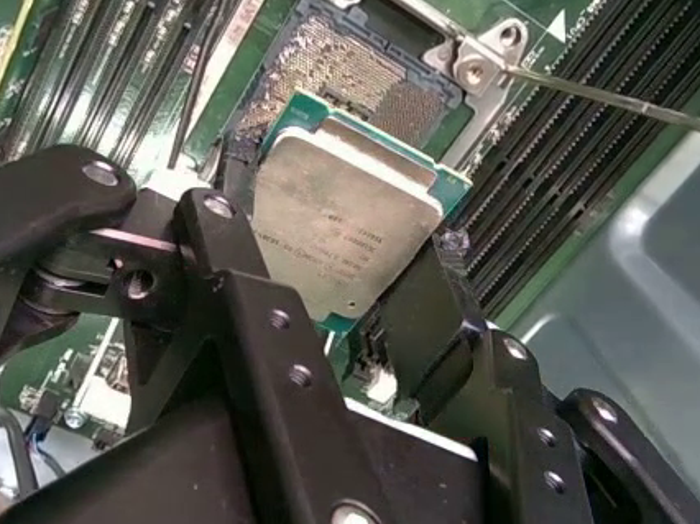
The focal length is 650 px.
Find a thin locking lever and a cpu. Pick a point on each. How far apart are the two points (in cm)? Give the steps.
Thin locking lever: pixel (618, 101), depth ≈ 13.1 cm
Cpu: pixel (347, 229), depth ≈ 14.8 cm
Gap in the image plane ≈ 5.9 cm
Depth gap = 14.8 − 13.1 = 1.7 cm
Total distance = √(gap in the image plane² + depth gap²) = √(5.9² + 1.7²) = 6.1 cm
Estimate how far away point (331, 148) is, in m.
0.141
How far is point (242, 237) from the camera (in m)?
0.110
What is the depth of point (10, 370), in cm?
22.1
